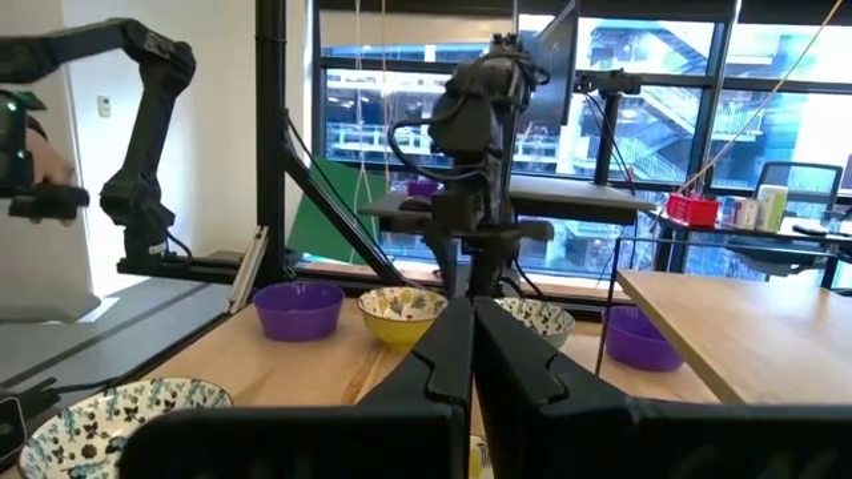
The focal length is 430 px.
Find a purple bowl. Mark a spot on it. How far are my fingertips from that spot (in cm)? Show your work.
Where the fingertips would meet: pixel (474, 312), depth ≈ 10.9 cm
Purple bowl: pixel (312, 314), depth ≈ 55.2 cm
Ahead = object depth - fingertip depth = 55.2 - 10.9 = 44.3 cm
Right of the fingertips ≈ -16.6 cm
Down from the fingertips ≈ 7.8 cm
Total distance = √(ahead² + right² + down²) = √(44.3² + (-16.6)² + 7.8²) = 47.9 cm
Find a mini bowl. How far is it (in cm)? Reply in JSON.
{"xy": [416, 308], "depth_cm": 62.3}
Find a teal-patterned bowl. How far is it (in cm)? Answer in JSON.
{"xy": [72, 450], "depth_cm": 30.3}
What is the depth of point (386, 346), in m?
0.56
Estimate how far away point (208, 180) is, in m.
3.27
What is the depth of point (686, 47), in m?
3.21
